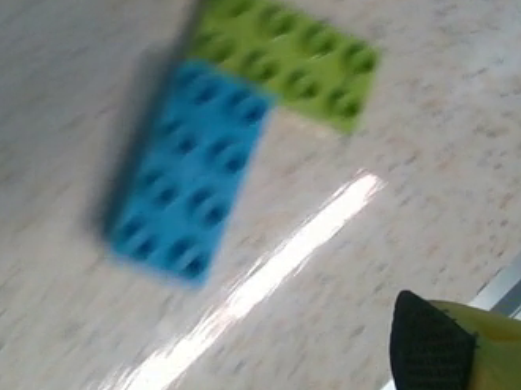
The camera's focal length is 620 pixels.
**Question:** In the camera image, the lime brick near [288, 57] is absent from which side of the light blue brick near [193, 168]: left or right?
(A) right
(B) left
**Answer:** B

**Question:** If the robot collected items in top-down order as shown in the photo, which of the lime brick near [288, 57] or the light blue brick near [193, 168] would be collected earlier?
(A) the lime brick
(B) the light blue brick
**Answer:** A

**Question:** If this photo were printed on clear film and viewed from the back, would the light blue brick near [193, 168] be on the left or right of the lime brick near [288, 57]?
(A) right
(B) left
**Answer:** A

